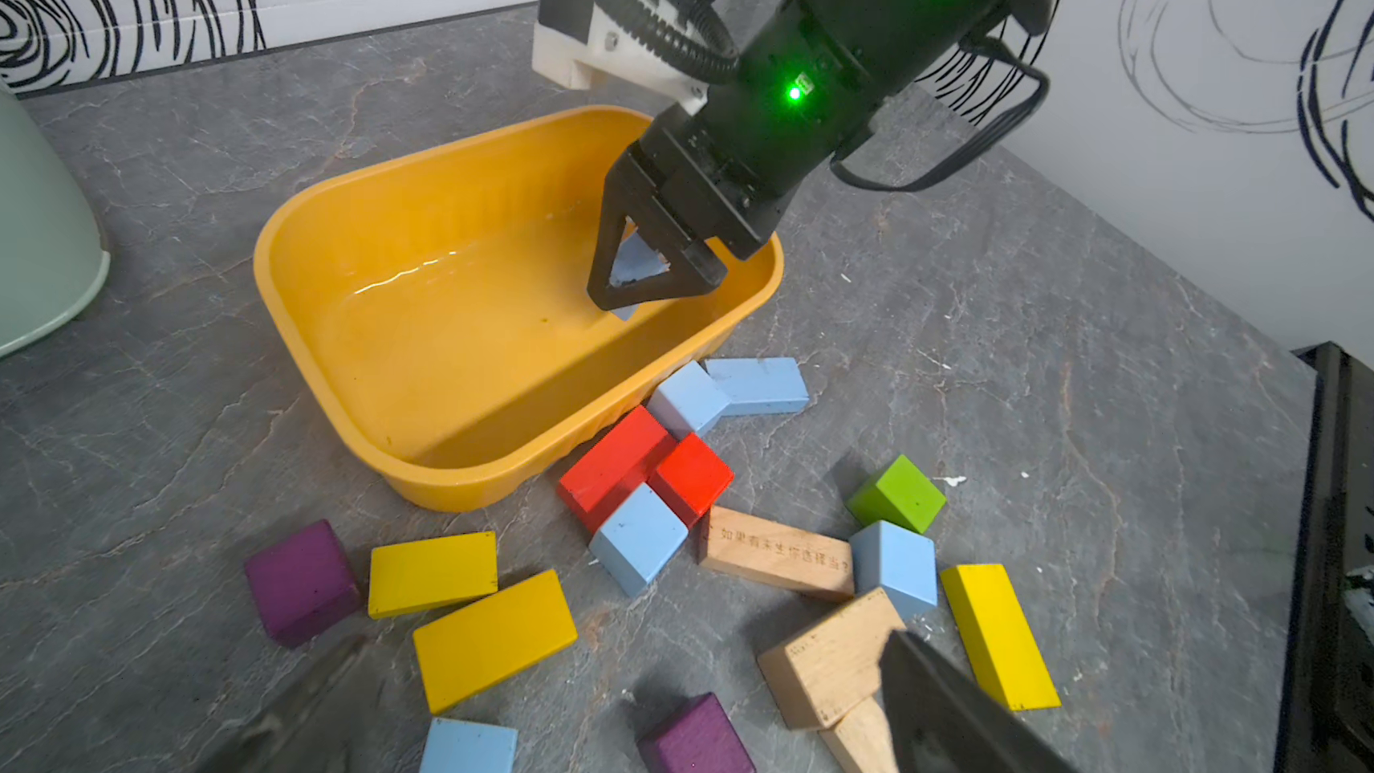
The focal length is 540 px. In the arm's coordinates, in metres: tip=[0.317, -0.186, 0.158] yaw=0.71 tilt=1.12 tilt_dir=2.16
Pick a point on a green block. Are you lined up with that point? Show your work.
Green block: at (898, 499)
Spot straight below the gripper: (541, 709)
Error right in the picture: about 0.171 m
Error up in the picture: about 0.084 m
Picture right, in the arm's axes = (cos(yaw), sin(yaw)) = (cos(0.71), sin(0.71)) = (0.758, 0.652)
Picture up, in the arm's axes = (-sin(yaw), cos(yaw)) = (-0.652, 0.758)
Move = error right * picture right + error up * picture up = 0.171 * (0.758, 0.652) + 0.084 * (-0.652, 0.758) = (0.075, 0.175) m
New position = tip + move = (0.317, -0.186) + (0.075, 0.175) = (0.392, -0.011) m
Length of the move = sqrt(0.075^2 + 0.175^2) = 0.190 m
Lined up (within 0.02 m)? 0.190 >= 0.02, so no
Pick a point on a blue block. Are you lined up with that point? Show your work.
Blue block: at (469, 753)
Spot straight below the gripper: (541, 709)
Error right in the picture: about -0.026 m
Error up in the picture: about -0.013 m
Picture right, in the arm's axes = (cos(yaw), sin(yaw)) = (cos(0.71), sin(0.71)) = (0.758, 0.652)
Picture up, in the arm's axes = (-sin(yaw), cos(yaw)) = (-0.652, 0.758)
Move = error right * picture right + error up * picture up = -0.026 * (0.758, 0.652) + (-0.013) * (-0.652, 0.758) = (-0.011, -0.027) m
New position = tip + move = (0.317, -0.186) + (-0.011, -0.027) = (0.306, -0.213) m
Length of the move = sqrt((-0.011)^2 + (-0.027)^2) = 0.029 m
Lined up (within 0.02 m)? 0.029 >= 0.02, so no
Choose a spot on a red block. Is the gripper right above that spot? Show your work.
Red block: at (636, 445)
Spot straight below the gripper: (541, 709)
Error right in the picture: about 0.036 m
Error up in the picture: about 0.105 m
Picture right, in the arm's axes = (cos(yaw), sin(yaw)) = (cos(0.71), sin(0.71)) = (0.758, 0.652)
Picture up, in the arm's axes = (-sin(yaw), cos(yaw)) = (-0.652, 0.758)
Move = error right * picture right + error up * picture up = 0.036 * (0.758, 0.652) + 0.105 * (-0.652, 0.758) = (-0.041, 0.103) m
New position = tip + move = (0.317, -0.186) + (-0.041, 0.103) = (0.276, -0.083) m
Length of the move = sqrt((-0.041)^2 + 0.103^2) = 0.111 m
Lined up (within 0.02 m)? 0.111 >= 0.02, so no
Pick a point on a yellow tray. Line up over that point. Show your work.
Yellow tray: at (421, 265)
Spot straight below the gripper: (541, 709)
Error right in the picture: about -0.088 m
Error up in the picture: about 0.204 m
Picture right, in the arm's axes = (cos(yaw), sin(yaw)) = (cos(0.71), sin(0.71)) = (0.758, 0.652)
Picture up, in the arm's axes = (-sin(yaw), cos(yaw)) = (-0.652, 0.758)
Move = error right * picture right + error up * picture up = -0.088 * (0.758, 0.652) + 0.204 * (-0.652, 0.758) = (-0.200, 0.097) m
New position = tip + move = (0.317, -0.186) + (-0.200, 0.097) = (0.117, -0.089) m
Length of the move = sqrt((-0.200)^2 + 0.097^2) = 0.222 m
Lined up to begin with (within 0.02 m)? 0.222 >= 0.02, so no
